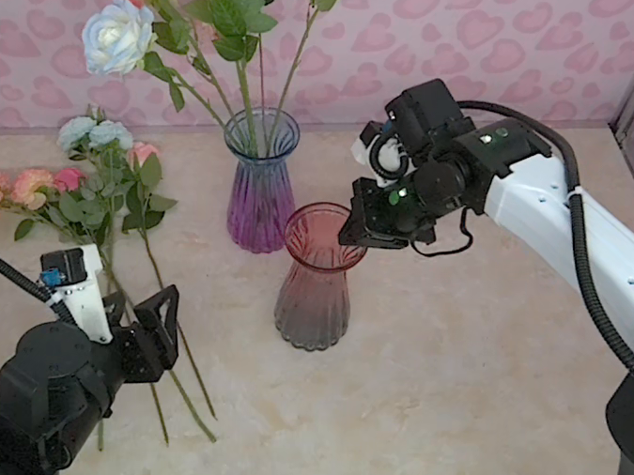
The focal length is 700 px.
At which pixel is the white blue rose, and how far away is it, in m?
(115, 38), 0.704 m
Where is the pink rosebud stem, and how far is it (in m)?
(146, 208), 1.106 m
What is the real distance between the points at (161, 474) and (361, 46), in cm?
70.9
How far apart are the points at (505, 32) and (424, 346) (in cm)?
52.1
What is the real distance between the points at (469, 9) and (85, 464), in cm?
85.1
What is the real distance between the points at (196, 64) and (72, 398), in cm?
44.2
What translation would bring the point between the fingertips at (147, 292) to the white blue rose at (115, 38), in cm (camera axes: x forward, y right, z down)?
-3.9, -2.6, -26.1
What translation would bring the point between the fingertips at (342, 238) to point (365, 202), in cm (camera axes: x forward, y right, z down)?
-9.6, 1.3, -4.6
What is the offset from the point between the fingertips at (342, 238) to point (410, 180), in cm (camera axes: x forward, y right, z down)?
-11.5, 5.7, -6.9
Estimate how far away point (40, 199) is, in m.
1.096
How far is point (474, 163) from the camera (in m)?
0.612
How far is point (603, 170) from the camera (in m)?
1.180
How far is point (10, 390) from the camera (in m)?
0.520
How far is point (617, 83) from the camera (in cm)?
120.0
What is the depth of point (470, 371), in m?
0.949
